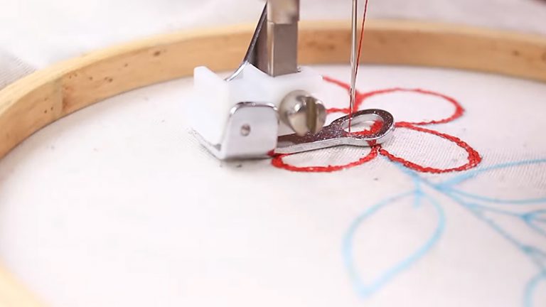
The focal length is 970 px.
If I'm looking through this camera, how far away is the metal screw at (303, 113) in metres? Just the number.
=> 0.219
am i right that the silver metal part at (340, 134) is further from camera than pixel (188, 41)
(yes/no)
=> no
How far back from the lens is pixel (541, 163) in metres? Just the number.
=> 0.227
